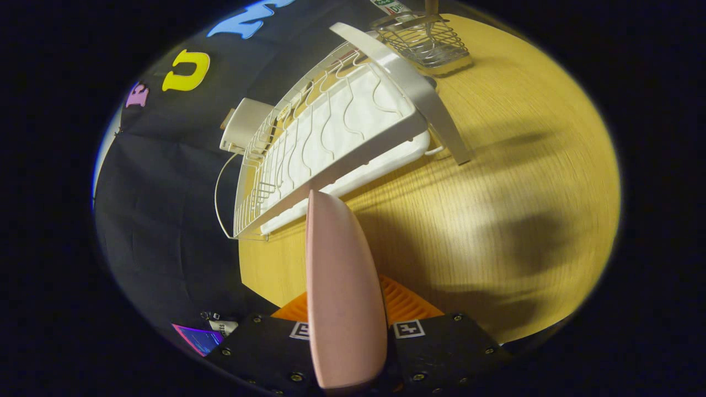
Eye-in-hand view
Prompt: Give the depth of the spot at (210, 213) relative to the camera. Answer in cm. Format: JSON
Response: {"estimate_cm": 73.3}

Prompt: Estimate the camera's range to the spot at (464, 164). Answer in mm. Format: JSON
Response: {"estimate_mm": 117}

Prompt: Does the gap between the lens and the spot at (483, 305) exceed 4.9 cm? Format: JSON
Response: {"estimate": true}

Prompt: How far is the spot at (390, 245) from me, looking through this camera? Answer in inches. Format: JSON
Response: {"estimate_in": 5.8}

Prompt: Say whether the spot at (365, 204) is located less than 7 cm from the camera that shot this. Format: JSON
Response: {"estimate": false}

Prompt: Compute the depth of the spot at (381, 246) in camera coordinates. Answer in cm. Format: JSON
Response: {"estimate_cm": 15.4}

